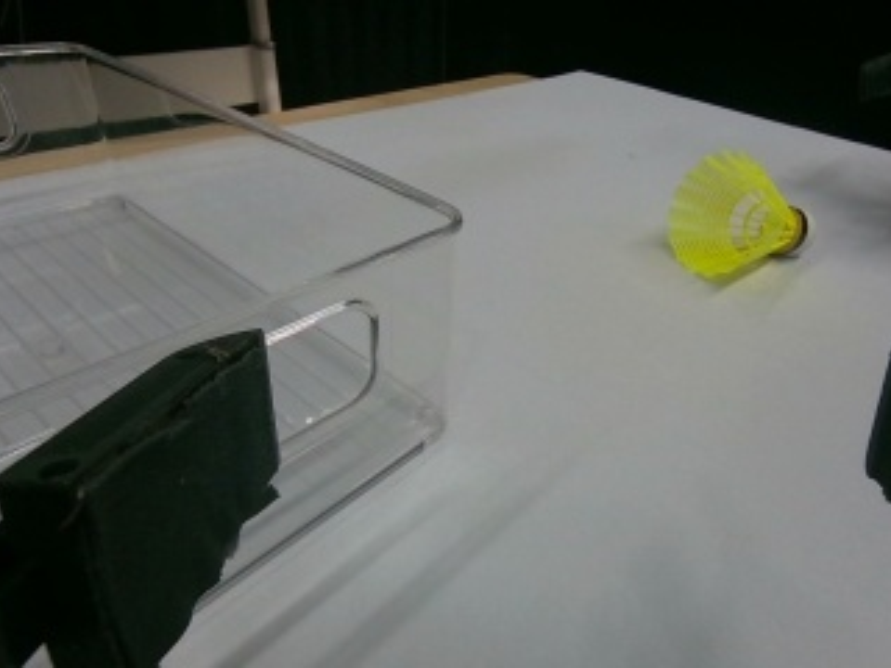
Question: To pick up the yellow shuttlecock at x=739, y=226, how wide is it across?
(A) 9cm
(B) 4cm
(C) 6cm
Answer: (C) 6cm

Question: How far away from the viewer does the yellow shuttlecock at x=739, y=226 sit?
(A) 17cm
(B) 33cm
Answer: (B) 33cm

